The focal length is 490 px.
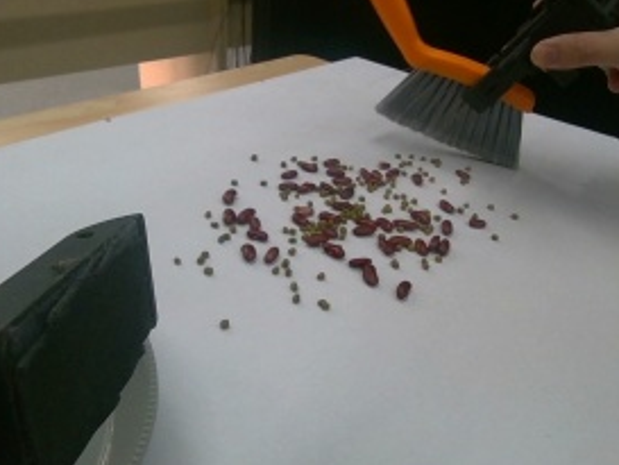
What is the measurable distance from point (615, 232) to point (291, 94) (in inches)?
14.42

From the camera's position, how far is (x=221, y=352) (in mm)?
248

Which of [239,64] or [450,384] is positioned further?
[239,64]

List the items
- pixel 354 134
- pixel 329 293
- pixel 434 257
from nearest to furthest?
pixel 329 293
pixel 434 257
pixel 354 134

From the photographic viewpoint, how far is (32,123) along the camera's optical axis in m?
0.472

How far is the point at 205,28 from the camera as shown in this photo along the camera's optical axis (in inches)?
71.53

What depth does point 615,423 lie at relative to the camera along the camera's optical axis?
0.225m

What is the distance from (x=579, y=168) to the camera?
1.526ft

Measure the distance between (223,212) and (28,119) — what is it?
0.259m

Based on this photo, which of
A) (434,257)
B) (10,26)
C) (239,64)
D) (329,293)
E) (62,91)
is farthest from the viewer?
(239,64)

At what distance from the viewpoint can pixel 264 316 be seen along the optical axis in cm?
27.0

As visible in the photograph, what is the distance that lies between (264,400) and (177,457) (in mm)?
42

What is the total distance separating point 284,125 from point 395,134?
0.112m

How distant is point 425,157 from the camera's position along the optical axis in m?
0.451

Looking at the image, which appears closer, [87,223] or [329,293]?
[329,293]

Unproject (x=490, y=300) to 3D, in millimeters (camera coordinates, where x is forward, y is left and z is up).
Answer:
(293, -111, -41)

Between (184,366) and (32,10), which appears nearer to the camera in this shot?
(184,366)

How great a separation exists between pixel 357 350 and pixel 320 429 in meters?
0.050

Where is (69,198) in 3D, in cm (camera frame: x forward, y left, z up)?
(35.4, 16.7, 2.4)

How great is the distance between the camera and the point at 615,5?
0.324 m

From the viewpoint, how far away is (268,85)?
58.9 cm

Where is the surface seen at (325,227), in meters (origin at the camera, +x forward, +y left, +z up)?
(0.340, -0.012, 0.003)

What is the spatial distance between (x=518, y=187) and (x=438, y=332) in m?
0.211
